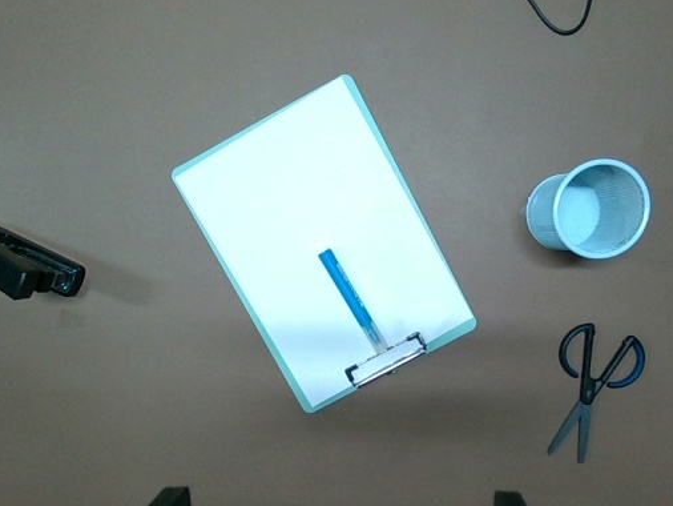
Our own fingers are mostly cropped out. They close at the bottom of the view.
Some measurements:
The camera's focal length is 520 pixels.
Measured along the approach axis, the fingertips are short of the blue marker at column 329, row 260 by 40.9 cm.
The distance separating the clipboard at column 307, row 181 from the fingertips is 45.0 cm.
I need to move sideways to line up with the blue marker at column 329, row 260, and the move is 4.2 cm to the left.
